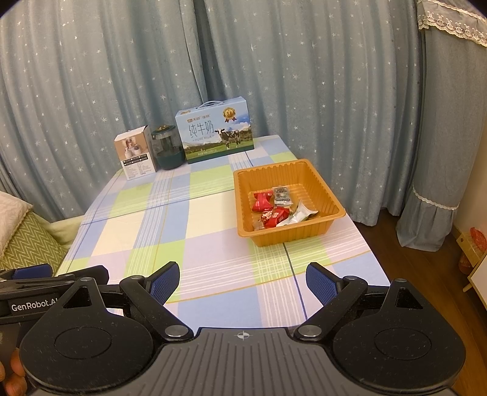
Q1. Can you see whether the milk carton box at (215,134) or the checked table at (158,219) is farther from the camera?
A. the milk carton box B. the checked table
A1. A

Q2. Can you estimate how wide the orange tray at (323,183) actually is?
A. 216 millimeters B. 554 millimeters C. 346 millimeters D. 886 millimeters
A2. A

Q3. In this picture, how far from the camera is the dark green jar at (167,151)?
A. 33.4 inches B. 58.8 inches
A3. A

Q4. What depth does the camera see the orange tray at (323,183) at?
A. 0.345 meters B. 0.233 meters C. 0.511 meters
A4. C

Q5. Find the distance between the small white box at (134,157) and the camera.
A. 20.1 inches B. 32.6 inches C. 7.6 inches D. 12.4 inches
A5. B

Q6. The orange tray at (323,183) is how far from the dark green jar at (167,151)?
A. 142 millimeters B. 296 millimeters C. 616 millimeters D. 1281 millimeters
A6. C

